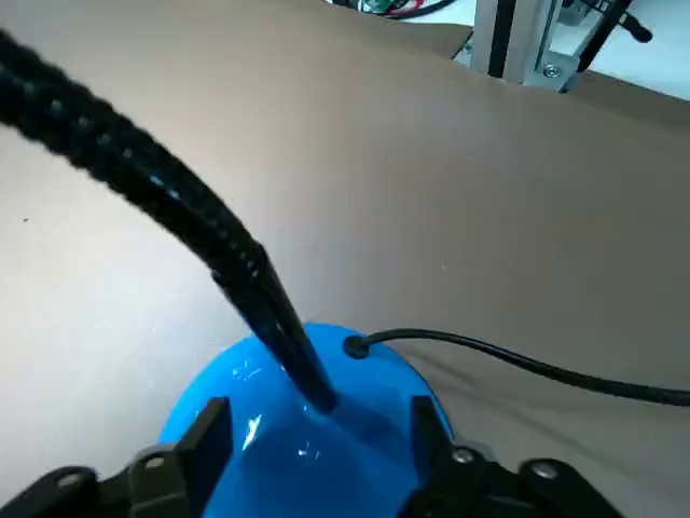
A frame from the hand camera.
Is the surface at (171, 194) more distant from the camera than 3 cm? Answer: yes
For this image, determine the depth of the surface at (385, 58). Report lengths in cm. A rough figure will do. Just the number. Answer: 29
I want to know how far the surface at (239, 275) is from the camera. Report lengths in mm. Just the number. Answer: 77
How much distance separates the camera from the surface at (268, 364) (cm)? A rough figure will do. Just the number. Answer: 18
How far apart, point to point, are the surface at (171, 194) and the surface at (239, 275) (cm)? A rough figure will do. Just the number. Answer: 2
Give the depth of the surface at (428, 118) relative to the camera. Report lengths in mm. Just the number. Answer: 258
